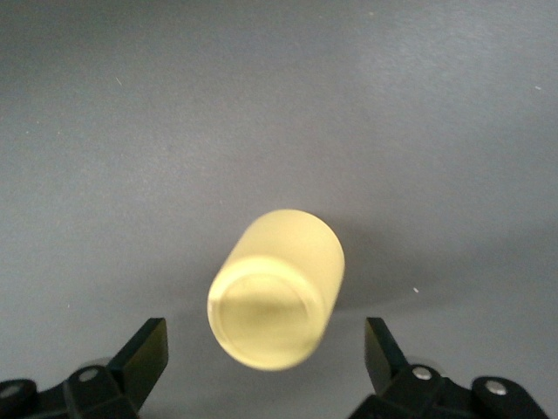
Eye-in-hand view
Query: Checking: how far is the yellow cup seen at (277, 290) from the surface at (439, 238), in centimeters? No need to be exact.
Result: It comes to 13 cm.
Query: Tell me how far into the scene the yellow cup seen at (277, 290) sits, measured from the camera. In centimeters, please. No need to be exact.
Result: That's 15 cm.
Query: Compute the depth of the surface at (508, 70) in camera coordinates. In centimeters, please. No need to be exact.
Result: Its depth is about 20 cm.
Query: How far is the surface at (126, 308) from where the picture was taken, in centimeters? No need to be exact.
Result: It's about 26 cm away.
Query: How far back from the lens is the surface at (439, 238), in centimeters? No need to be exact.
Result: Close to 22 cm.
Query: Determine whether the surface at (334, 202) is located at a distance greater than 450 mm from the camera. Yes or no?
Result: no
